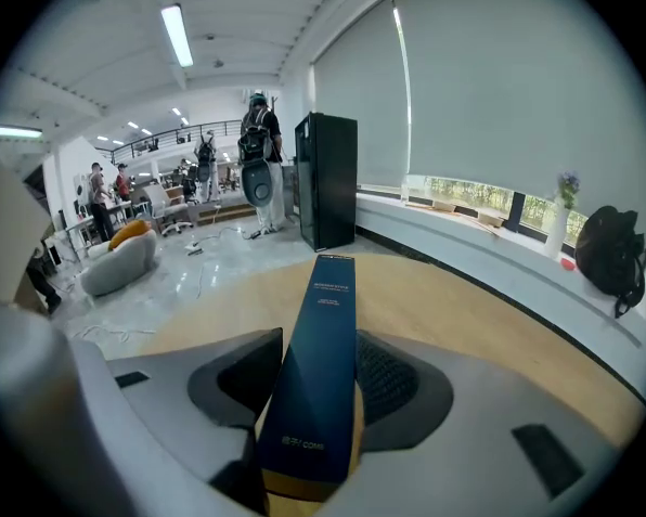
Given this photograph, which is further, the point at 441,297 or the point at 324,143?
the point at 324,143

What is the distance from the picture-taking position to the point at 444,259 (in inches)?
36.21

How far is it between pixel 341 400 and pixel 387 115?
1.785 meters

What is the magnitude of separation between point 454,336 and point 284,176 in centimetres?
266.9

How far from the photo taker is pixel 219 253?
1.417 meters

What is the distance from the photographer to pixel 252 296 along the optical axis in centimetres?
22.1

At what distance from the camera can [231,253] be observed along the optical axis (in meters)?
1.407

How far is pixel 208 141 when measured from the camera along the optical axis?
8.333 ft

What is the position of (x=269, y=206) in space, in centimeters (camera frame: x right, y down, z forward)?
(-59.5, -57.6, 172.5)

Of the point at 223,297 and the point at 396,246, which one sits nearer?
the point at 223,297

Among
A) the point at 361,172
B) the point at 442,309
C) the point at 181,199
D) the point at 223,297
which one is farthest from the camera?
the point at 181,199

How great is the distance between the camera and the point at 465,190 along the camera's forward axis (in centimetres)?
84.9

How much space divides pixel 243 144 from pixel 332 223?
3.846 ft

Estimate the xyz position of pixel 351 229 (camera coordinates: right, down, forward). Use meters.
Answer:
(0.250, -0.254, 1.403)

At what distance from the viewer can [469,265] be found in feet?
2.538

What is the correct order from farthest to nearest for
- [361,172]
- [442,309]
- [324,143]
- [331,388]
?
1. [361,172]
2. [324,143]
3. [442,309]
4. [331,388]

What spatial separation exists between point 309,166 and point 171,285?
1352 millimetres

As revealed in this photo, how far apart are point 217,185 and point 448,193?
411.3 centimetres

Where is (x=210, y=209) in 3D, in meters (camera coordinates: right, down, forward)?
(-2.124, -0.916, 2.687)

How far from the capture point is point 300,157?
121.7 cm

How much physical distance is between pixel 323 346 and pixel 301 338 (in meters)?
0.014

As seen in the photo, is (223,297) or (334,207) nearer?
(223,297)

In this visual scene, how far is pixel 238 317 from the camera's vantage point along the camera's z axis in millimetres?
186
